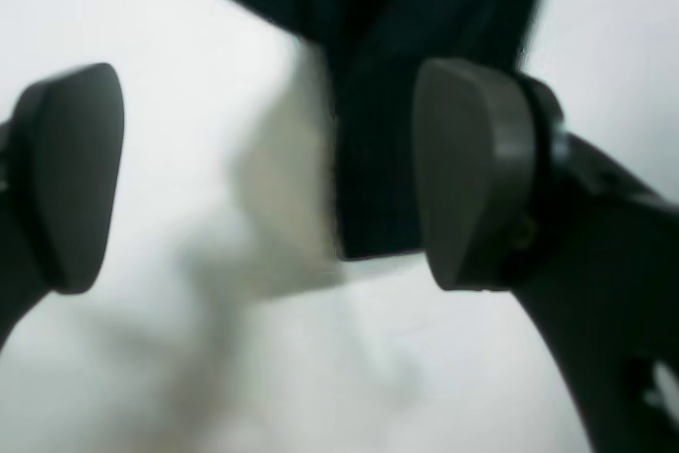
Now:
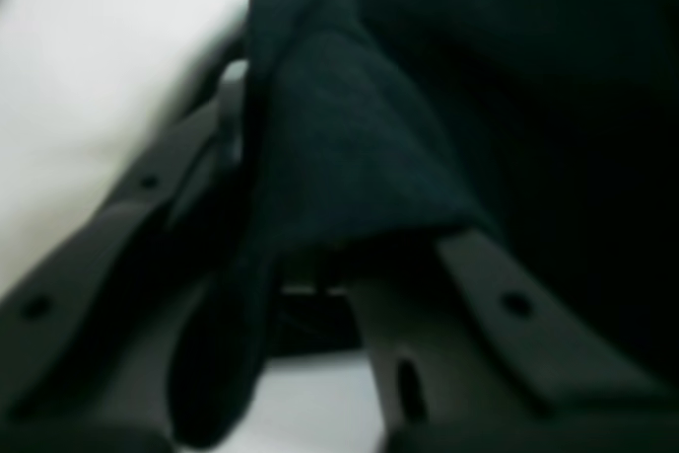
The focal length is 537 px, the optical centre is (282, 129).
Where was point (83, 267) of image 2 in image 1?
on the gripper
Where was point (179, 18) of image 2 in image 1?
out of view
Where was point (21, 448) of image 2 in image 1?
on the gripper
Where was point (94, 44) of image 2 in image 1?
out of view
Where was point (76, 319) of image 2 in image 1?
on the gripper
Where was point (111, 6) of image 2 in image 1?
out of view
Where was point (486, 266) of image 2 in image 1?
on the gripper
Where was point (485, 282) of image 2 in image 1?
on the gripper
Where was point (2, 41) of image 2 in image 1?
out of view
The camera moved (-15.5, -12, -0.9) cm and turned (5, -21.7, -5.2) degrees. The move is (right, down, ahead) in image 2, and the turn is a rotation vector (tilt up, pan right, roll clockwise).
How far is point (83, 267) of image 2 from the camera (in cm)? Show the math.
Same point in image 1: it moves with the camera, so can't triangulate
Estimated depth: about 6.8 cm
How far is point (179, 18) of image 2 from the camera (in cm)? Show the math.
Same point in image 1: out of view, so can't triangulate
Estimated depth: about 34.5 cm
